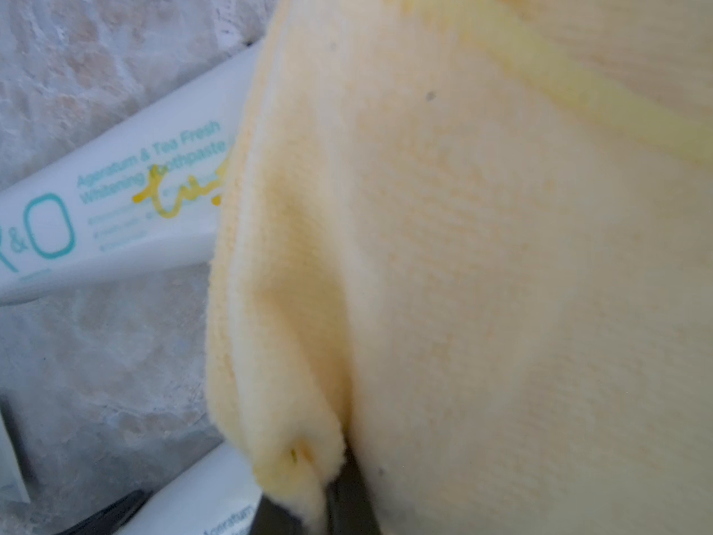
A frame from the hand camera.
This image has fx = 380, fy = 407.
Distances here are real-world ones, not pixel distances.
- direct distance the point at (x=121, y=269)–the point at (x=111, y=186): 0.9 inches
- how much farther the point at (x=151, y=524) is than the point at (x=286, y=179): 1.8 inches
- measured depth of the point at (x=111, y=186): 3.5 inches
- how much farther the point at (x=26, y=330) is than the point at (x=32, y=203): 2.0 inches
- dist the point at (x=151, y=524) to the point at (x=686, y=281): 6.0 inches
